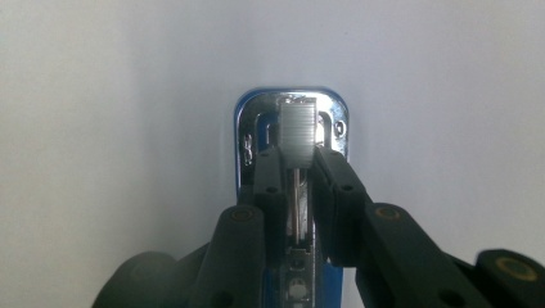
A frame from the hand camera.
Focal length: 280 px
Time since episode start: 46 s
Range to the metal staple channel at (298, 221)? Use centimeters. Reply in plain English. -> The camera is separated from the metal staple channel at (298, 221) by 9.9 centimeters.
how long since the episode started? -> 46 s
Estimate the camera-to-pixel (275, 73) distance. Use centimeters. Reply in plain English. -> From the viewpoint of this photo, pixel (275, 73) is 14.5 centimeters away.
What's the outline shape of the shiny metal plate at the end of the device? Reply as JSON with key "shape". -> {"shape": "rounded rectangle"}
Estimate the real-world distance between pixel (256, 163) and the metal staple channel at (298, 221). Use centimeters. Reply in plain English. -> The segment joining pixel (256, 163) and the metal staple channel at (298, 221) has a length of 2.6 centimeters.
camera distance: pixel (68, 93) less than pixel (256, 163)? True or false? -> false
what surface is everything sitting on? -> plain pale surface
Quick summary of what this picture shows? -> A black two-fingered gripper holds a strip of staples over an open stapler with chrome and blue parts.
